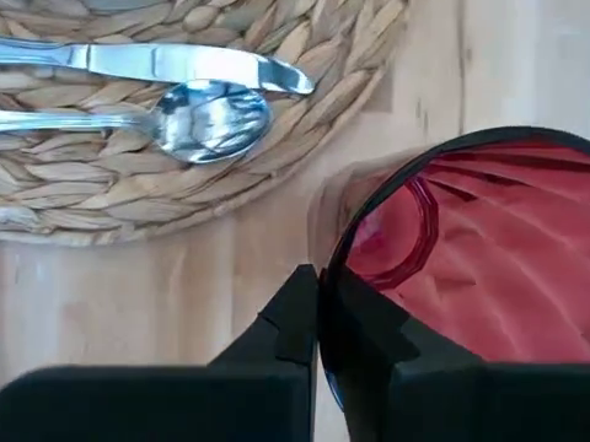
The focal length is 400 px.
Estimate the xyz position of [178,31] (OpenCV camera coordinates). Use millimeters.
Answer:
(-57, -94, 195)

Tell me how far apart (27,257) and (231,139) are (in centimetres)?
12.0

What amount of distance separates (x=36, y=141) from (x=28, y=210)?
33 mm

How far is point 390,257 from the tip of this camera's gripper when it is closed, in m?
0.040

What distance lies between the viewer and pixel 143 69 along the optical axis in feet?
0.616

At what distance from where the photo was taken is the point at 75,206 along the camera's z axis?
0.624 ft

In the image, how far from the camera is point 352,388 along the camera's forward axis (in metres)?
0.079

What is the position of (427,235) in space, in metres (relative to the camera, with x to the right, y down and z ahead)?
(0.045, 0.005, 0.138)

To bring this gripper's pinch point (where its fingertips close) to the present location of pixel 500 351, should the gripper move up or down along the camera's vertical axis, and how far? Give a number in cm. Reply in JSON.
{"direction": "down", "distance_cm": 2.0}

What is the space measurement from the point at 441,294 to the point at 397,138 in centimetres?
11.6

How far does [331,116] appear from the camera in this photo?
0.207 m

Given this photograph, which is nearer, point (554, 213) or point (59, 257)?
point (554, 213)

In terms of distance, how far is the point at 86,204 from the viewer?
0.626 feet

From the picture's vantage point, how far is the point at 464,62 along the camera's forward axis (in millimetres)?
228

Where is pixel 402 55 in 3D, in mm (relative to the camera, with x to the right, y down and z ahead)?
(59, -91, 222)

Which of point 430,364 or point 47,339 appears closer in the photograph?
point 430,364

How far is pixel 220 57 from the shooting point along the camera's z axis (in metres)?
0.191

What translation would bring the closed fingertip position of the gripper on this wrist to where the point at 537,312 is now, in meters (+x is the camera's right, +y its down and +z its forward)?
(0.065, 0.009, 0.011)

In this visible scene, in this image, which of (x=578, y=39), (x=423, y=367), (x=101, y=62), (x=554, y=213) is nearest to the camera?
(x=423, y=367)

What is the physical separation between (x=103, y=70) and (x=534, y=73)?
235 mm

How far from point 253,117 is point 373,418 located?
0.133 m

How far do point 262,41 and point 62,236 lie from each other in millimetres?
138

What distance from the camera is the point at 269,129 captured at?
19.8 centimetres

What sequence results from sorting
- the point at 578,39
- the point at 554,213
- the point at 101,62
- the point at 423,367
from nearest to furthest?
1. the point at 423,367
2. the point at 554,213
3. the point at 101,62
4. the point at 578,39

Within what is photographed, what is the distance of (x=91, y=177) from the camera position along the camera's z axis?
7.52 inches

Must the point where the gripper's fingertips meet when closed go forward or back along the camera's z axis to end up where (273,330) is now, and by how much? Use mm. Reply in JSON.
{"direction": "back", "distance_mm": 41}
